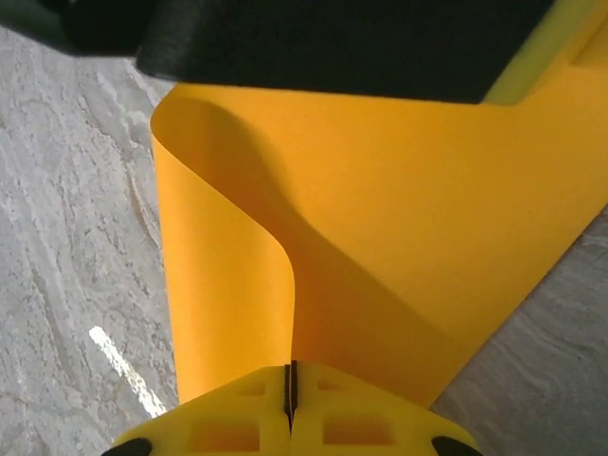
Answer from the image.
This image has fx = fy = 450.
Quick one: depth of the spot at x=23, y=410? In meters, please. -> Around 0.161 meters
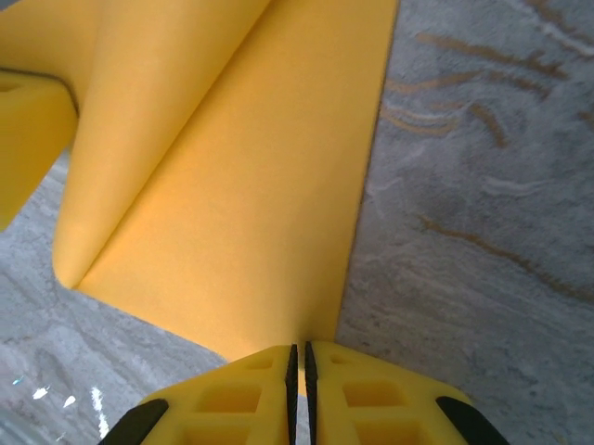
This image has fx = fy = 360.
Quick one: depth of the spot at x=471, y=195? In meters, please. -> Around 0.064 meters
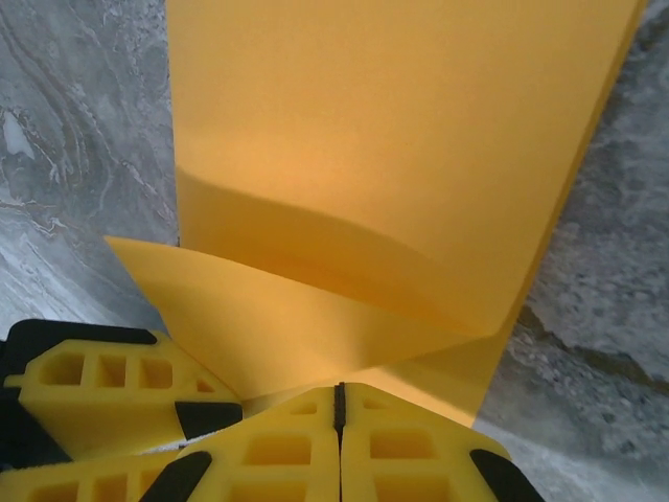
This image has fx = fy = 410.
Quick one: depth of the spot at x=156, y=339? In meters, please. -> Around 0.134 meters
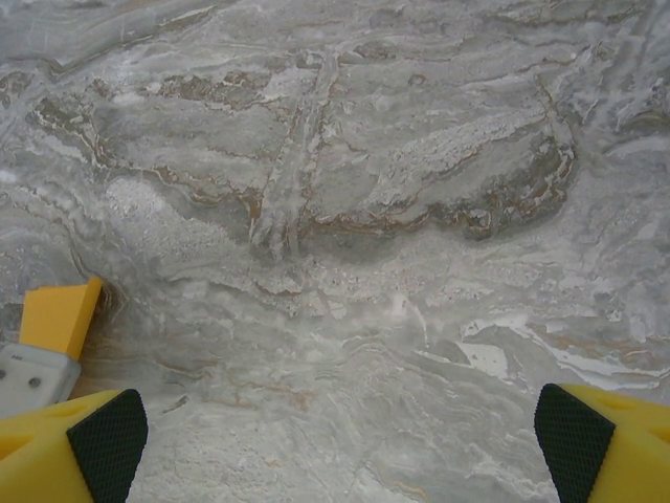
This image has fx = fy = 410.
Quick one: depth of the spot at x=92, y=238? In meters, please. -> Around 0.385 meters
